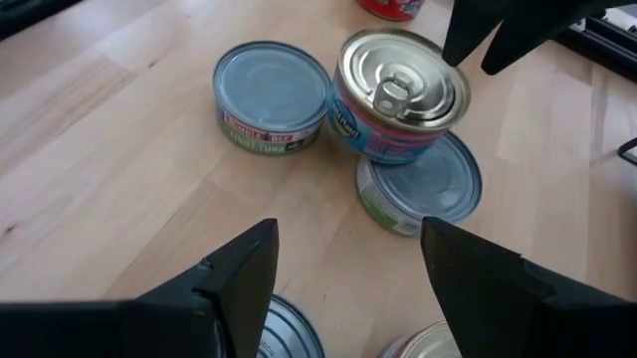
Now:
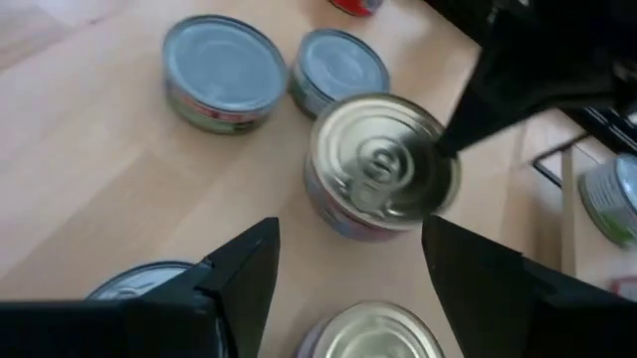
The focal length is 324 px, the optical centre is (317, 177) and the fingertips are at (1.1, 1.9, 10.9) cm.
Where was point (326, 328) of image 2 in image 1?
[403, 352]
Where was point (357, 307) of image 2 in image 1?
[436, 327]
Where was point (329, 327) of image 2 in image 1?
[407, 351]
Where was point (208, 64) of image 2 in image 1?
[255, 89]
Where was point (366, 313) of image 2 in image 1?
[447, 334]
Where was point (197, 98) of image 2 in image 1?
[248, 123]
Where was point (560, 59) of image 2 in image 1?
out of view
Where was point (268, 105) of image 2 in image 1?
[315, 122]
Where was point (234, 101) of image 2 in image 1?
[282, 122]
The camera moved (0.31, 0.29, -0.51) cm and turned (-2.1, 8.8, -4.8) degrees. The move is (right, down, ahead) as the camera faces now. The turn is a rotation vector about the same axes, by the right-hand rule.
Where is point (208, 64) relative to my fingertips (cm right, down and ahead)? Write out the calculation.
Match in image 1: (255, 89)
Lens distortion: small
With the camera's turn undone = (255, 89) rotated by (2.1, -8.8, 4.8) degrees = (209, 65)
Parallax in x = 209 - 208 = 1 px, too small to triangulate
Depth ≈ 22.0 cm
Right of the camera = (x - centre x) · depth / focal length = (208 - 317) · 22.0 / 324 = -7.4 cm
Down from the camera = (y - centre y) · depth / focal length = (64 - 177) · 22.0 / 324 = -7.7 cm
Offset = (right, down, depth) - fingertips = (-7.4, -7.7, 22.0) - (1.1, 1.9, 10.9) = (-8.5, -9.6, 11.1) cm
Between the fingers? no
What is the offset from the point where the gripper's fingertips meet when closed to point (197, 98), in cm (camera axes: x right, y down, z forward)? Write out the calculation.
Match in image 1: (248, 123)
Lens distortion: small
With the camera's turn undone = (248, 123) rotated by (2.1, -8.8, 4.8) degrees = (199, 100)
Parallax in x = 199 - 197 = 2 px, too small to triangulate
Depth ≈ 20.5 cm
Right of the camera = (x - centre x) · depth / focal length = (197 - 317) · 20.5 / 324 = -7.6 cm
Down from the camera = (y - centre y) · depth / focal length = (98 - 177) · 20.5 / 324 = -5.0 cm
Offset = (right, down, depth) - fingertips = (-7.6, -5.0, 20.5) - (1.1, 1.9, 10.9) = (-8.7, -6.9, 9.6) cm
Between the fingers? no
